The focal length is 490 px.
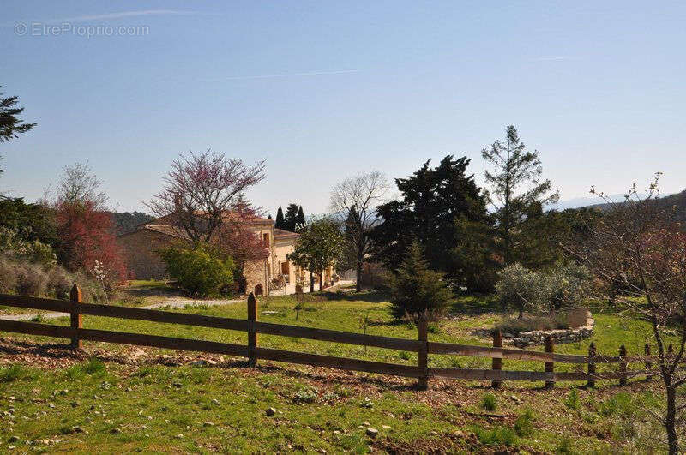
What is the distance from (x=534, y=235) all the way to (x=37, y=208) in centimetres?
2832

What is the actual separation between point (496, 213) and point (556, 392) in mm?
24769

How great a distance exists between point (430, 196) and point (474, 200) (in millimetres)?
5344

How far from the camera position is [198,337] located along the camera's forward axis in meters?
12.7

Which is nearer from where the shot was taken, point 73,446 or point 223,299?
point 73,446

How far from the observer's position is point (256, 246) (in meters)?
34.6

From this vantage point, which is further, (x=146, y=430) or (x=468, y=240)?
(x=468, y=240)

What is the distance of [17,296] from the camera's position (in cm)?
948

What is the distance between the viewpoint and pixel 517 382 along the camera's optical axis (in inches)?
439

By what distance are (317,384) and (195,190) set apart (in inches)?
1090

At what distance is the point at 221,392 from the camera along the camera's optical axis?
769 centimetres

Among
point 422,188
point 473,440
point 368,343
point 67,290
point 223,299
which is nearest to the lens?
point 473,440

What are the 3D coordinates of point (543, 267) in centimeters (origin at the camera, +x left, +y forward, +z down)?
(-1315, 3247, 265)

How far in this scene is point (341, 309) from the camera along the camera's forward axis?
23984 mm

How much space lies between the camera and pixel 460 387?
31.8 feet

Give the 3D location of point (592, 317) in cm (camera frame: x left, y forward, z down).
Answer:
(-1204, 2389, 435)

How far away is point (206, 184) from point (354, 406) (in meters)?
28.8

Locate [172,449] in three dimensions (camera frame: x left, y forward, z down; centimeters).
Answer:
(196, 568, 255)

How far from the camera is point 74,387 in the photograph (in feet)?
24.9

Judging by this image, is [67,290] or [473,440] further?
[67,290]

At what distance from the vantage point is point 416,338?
17203 millimetres

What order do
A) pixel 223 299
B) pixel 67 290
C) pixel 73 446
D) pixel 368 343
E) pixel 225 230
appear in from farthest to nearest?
pixel 225 230, pixel 223 299, pixel 67 290, pixel 368 343, pixel 73 446

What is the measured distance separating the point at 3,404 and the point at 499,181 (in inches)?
1271
